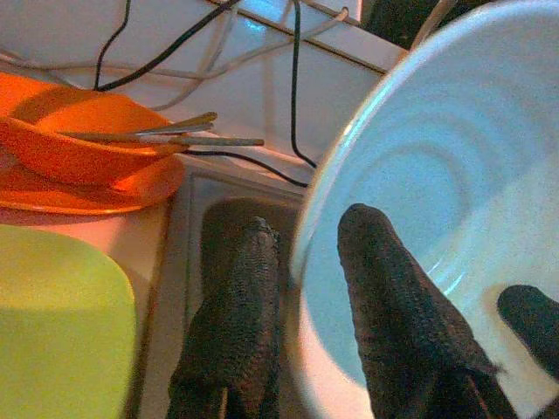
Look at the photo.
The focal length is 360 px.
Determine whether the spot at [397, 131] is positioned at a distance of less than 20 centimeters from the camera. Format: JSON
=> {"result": true}
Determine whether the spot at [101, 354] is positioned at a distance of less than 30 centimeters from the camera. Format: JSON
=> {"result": true}
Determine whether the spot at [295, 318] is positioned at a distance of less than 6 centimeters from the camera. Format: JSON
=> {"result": false}
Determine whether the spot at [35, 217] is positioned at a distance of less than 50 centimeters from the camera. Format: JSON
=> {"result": true}
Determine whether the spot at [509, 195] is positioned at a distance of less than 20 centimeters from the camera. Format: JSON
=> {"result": true}
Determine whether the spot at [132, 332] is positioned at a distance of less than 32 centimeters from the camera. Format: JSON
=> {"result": true}
